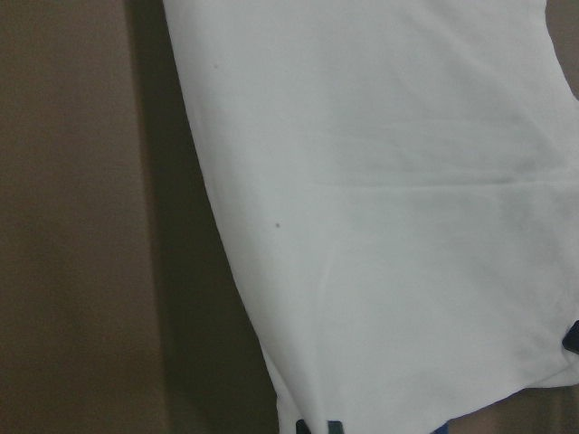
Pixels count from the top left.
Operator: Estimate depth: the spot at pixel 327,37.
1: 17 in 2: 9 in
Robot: 2
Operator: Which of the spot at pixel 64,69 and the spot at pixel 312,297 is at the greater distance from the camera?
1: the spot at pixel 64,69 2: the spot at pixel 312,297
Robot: 2
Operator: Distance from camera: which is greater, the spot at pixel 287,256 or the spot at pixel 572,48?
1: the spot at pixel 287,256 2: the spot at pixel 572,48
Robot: 2
